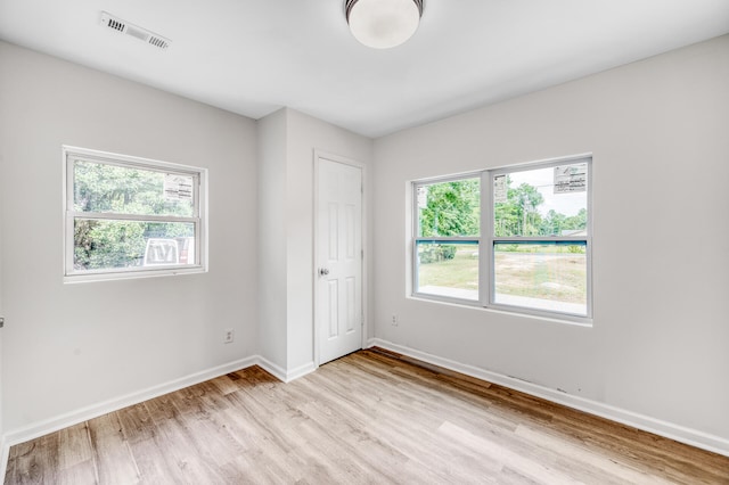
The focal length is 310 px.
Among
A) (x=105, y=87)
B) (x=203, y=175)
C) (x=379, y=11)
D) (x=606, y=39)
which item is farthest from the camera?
(x=203, y=175)

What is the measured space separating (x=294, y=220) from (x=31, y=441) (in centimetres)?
227

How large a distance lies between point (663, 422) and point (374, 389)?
199 cm

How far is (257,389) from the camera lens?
8.65 feet

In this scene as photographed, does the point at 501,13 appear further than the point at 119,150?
No

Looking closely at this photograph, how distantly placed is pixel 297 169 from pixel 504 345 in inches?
97.3

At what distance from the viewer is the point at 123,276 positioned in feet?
7.84

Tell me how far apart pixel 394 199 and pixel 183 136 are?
7.03 feet

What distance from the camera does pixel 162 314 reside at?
255 cm

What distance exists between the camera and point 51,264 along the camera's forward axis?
2.05 meters

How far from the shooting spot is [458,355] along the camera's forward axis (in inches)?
118

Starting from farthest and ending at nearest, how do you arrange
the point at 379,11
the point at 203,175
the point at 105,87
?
the point at 203,175 > the point at 105,87 > the point at 379,11

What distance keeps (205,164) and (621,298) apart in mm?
3507

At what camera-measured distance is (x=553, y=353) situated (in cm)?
246

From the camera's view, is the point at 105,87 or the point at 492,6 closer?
the point at 492,6

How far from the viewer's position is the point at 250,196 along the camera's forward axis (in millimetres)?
3102

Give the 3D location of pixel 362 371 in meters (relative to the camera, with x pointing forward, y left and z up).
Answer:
(2.99, 0.02, -1.26)

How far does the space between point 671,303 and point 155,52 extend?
375cm

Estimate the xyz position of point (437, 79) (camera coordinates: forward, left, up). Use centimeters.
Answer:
(233, -56, 124)

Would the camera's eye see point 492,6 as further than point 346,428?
No

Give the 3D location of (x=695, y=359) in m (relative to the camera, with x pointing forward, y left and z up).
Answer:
(1.94, -2.09, -0.74)

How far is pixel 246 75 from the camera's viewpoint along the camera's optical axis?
2293 mm

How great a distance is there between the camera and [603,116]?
223 cm
